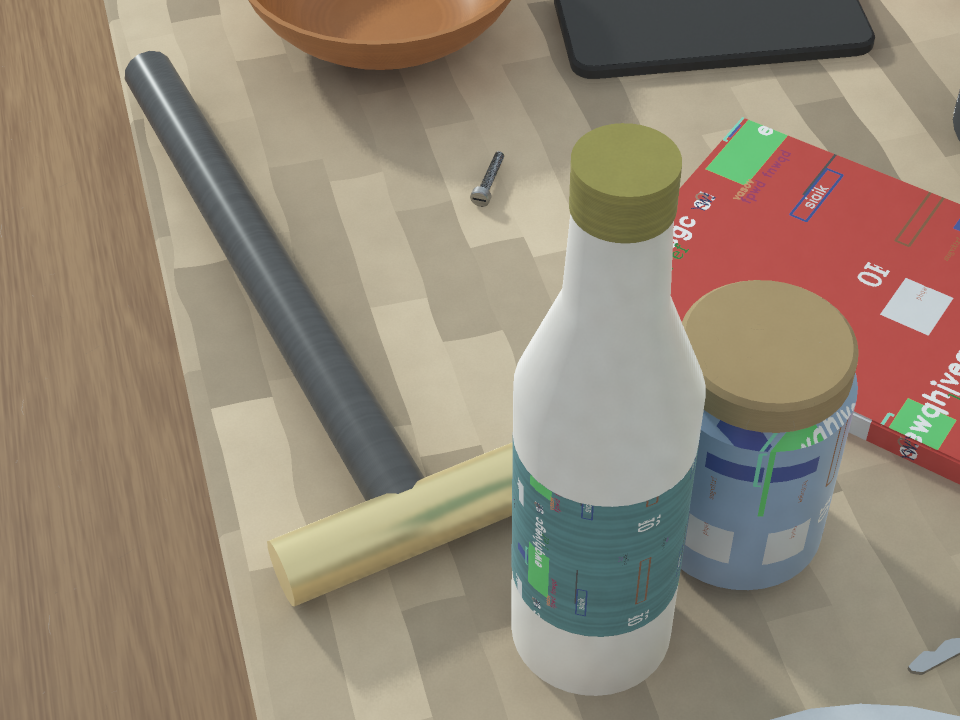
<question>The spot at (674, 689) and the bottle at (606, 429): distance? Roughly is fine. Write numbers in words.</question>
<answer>fifteen centimetres</answer>
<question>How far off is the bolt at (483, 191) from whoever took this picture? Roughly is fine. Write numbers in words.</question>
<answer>seventy-five centimetres</answer>
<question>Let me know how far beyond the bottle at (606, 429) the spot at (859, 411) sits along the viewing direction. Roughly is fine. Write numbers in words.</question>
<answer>eighteen centimetres</answer>
